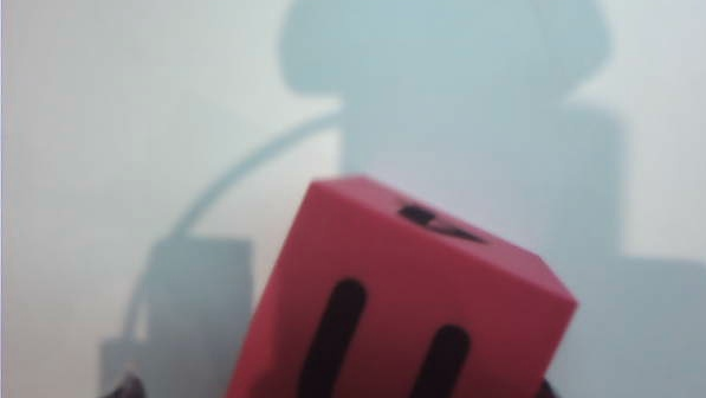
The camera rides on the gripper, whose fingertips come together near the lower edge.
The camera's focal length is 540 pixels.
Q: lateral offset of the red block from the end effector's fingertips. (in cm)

Right 1.2 cm

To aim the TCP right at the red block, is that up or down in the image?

Up

